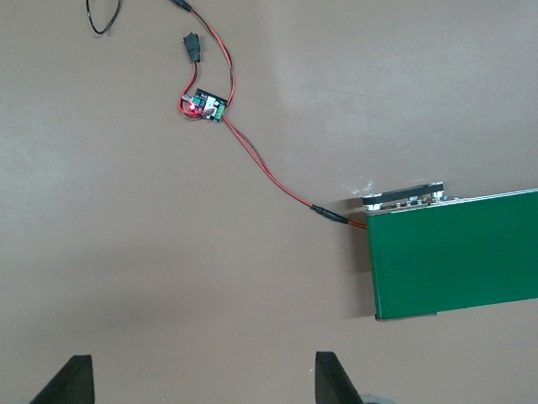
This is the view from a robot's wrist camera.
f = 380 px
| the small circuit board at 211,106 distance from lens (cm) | 54.6 |
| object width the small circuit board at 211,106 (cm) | 3.5 |
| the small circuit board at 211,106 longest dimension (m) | 0.051 |
